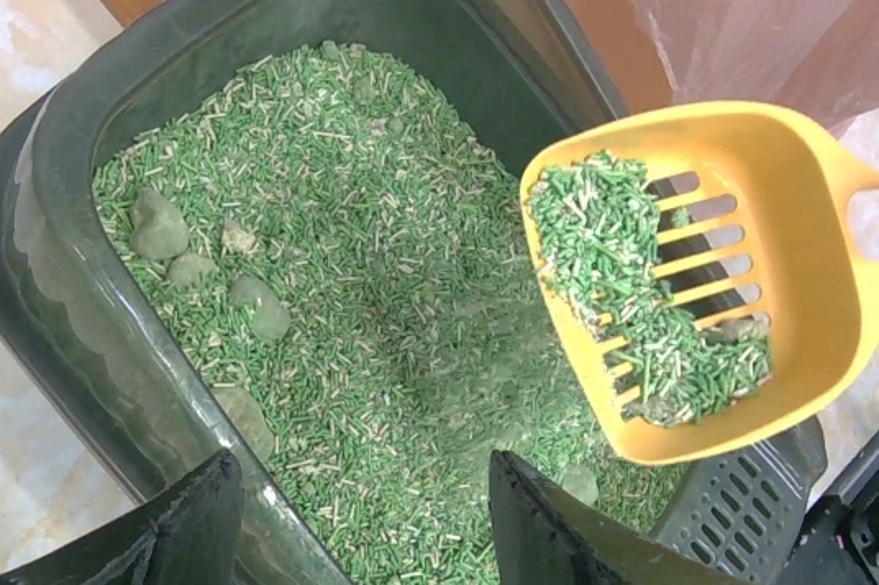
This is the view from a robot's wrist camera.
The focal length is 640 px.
- A bar sliding in from the right side of the image would reach which one last, the green litter seen at (417, 361) or the yellow slotted scoop seen at (756, 154)?
= the green litter
- If someone named the wrong side of the green litter seen at (417, 361) for the yellow slotted scoop seen at (756, 154) from the camera's view, which side would a correction say: left or right?
= right
